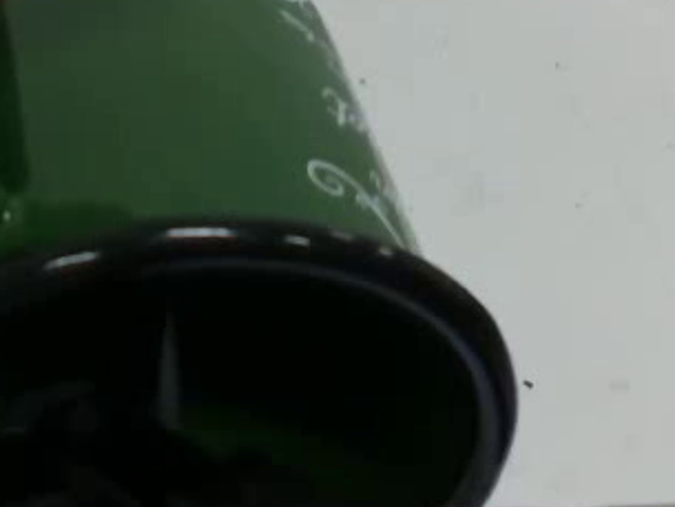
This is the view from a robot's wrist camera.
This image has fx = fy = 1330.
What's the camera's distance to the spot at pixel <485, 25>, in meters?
Approximately 0.546 metres.

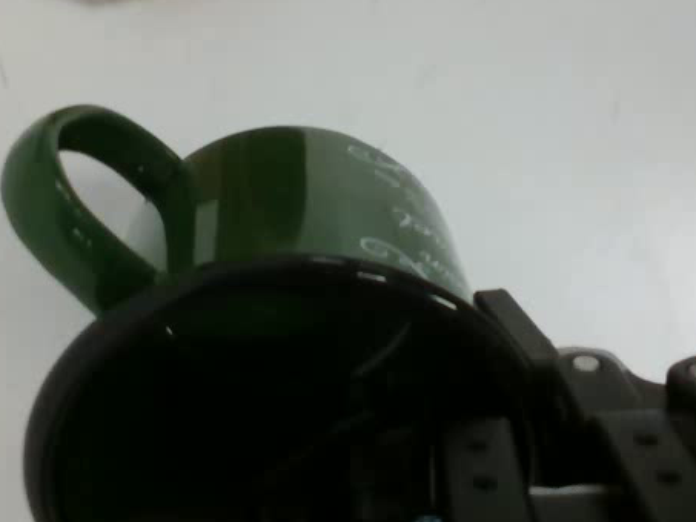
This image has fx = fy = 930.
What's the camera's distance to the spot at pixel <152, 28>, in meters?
Approximately 0.424 metres.

